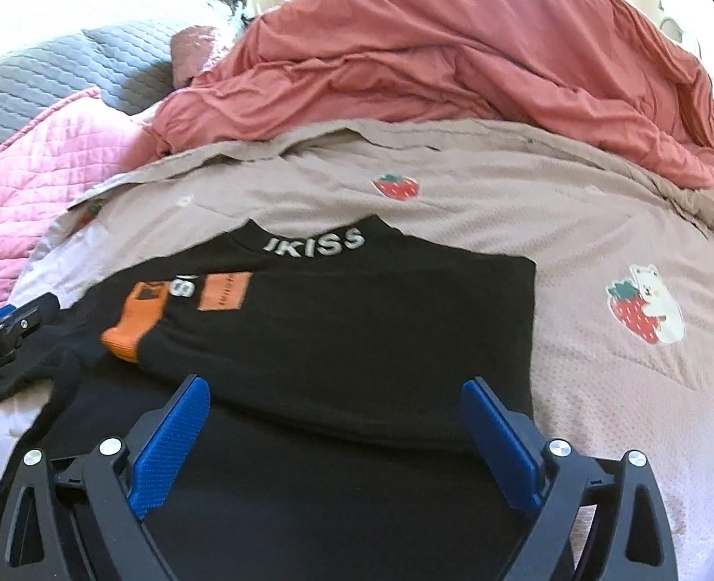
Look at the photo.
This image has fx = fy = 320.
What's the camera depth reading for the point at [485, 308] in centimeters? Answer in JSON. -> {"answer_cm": 21.8}
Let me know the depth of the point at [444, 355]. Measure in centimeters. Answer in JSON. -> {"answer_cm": 19.9}
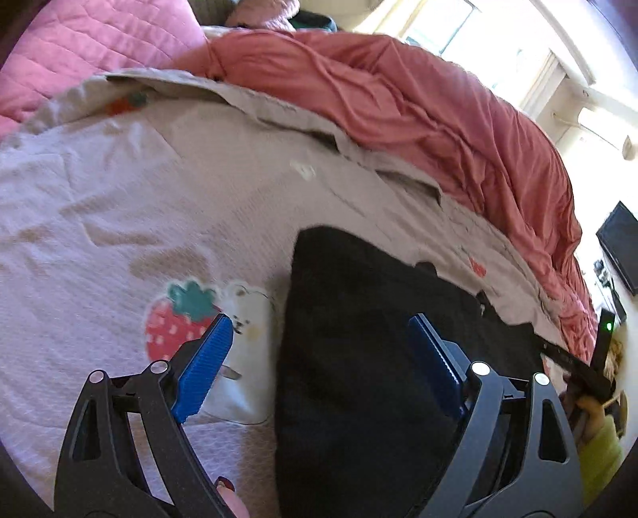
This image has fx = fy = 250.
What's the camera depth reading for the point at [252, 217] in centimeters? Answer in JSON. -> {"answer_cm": 19.1}
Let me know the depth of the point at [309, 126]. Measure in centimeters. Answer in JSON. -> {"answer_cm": 32.9}
